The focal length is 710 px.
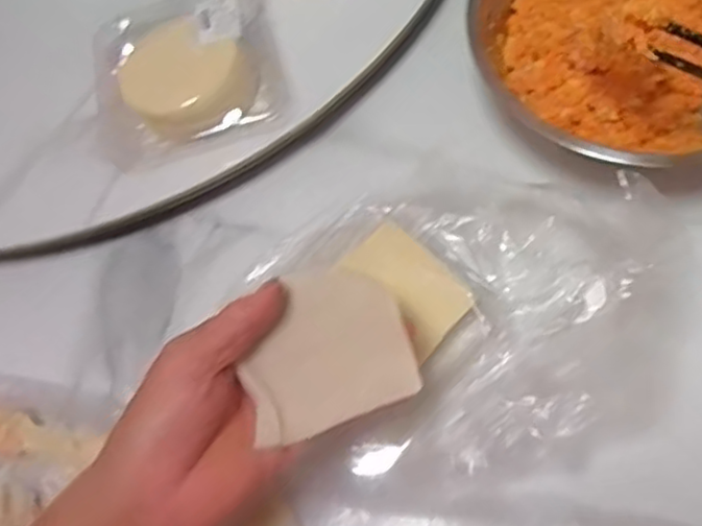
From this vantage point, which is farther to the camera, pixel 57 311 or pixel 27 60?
pixel 27 60

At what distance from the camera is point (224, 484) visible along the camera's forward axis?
0.321 m

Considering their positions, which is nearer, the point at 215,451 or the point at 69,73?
the point at 215,451

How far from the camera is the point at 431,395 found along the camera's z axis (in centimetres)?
43.0

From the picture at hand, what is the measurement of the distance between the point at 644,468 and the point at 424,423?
0.122 meters

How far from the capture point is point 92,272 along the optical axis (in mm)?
517

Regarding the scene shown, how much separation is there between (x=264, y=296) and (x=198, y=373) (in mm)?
45

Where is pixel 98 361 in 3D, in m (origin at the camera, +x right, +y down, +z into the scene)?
(-0.164, 0.063, 0.492)

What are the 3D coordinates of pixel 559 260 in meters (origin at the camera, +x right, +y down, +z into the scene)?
(0.133, -0.002, 0.445)

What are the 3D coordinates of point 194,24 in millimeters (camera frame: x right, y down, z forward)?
(-111, -170, 501)

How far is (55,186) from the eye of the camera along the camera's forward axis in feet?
1.673

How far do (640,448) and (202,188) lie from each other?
320mm

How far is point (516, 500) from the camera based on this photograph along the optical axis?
394 mm

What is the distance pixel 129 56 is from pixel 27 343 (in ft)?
0.684

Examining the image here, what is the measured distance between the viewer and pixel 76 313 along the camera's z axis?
1.663 ft

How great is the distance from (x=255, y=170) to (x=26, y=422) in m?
0.211

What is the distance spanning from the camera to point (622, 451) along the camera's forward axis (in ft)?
1.291

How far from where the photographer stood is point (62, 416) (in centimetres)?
45.8

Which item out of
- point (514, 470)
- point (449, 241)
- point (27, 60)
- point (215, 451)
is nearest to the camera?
point (215, 451)

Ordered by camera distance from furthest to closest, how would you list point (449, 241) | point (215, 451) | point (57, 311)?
point (57, 311), point (449, 241), point (215, 451)

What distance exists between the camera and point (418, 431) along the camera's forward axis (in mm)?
418

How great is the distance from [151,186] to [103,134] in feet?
0.201

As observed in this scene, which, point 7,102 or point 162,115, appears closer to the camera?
point 162,115
